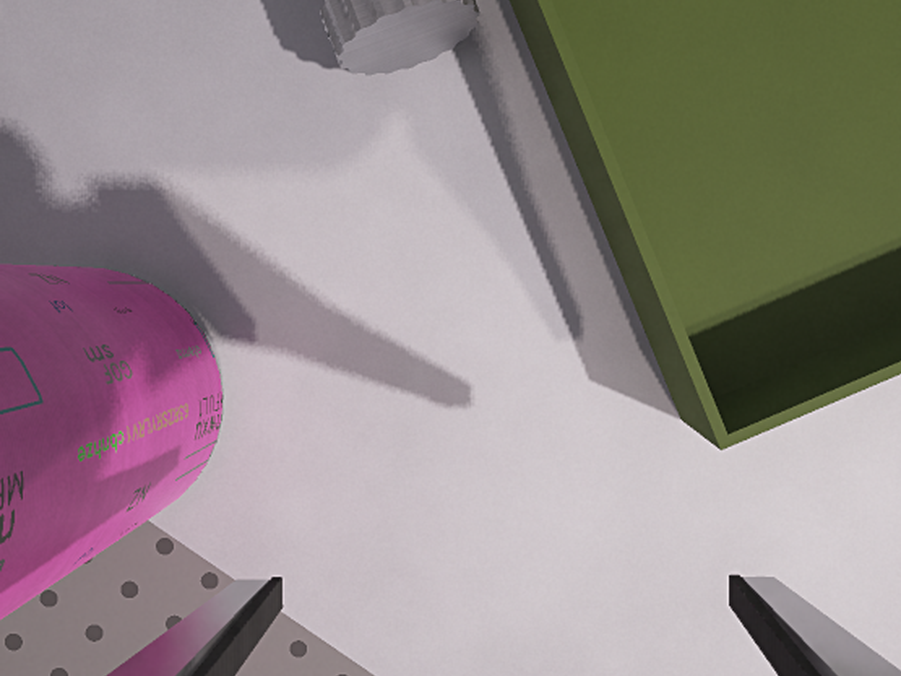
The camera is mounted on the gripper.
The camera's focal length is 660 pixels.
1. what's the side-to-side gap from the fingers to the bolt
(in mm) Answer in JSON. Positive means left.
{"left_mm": 26}
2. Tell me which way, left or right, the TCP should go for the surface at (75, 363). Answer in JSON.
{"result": "left"}
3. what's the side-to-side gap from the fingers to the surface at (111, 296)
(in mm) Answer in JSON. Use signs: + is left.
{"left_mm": 94}
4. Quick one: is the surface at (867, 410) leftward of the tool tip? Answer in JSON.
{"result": false}
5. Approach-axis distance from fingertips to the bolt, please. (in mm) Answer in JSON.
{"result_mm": 32}
